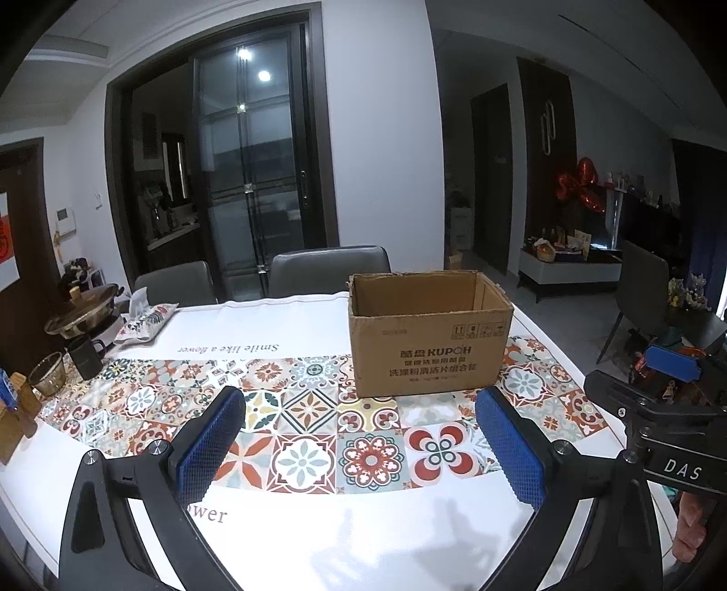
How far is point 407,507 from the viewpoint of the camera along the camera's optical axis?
259 millimetres

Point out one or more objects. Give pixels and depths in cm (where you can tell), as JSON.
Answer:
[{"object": "black mug", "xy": [87, 359]}, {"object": "open brown cardboard box", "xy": [430, 350], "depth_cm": 37.8}, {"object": "glass bowl", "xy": [48, 373]}, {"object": "patterned tablecloth", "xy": [291, 409], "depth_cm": 41.4}, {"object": "pot", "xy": [84, 314]}, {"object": "patterned packet", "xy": [143, 318], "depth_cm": 61.4}]

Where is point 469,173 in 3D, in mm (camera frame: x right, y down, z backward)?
(1476, -1823, -3246)

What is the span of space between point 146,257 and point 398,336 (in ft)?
7.05

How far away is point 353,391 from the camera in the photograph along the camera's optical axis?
0.45 metres

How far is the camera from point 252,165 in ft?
4.51

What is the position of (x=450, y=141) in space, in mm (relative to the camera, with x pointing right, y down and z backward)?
(1233, -2279, -3155)

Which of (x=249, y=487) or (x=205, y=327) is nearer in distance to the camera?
(x=249, y=487)

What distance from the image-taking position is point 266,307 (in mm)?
753

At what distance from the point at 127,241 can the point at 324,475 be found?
2.06 m

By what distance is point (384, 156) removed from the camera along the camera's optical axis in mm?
1295

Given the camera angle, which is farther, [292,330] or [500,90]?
[500,90]

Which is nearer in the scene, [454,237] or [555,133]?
[555,133]

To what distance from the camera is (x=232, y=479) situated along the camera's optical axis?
11.58 inches

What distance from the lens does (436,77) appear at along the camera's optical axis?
107.6cm

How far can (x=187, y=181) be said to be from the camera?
2.98 m

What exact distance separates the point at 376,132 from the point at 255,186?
2.459 feet

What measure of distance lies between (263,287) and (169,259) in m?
1.09
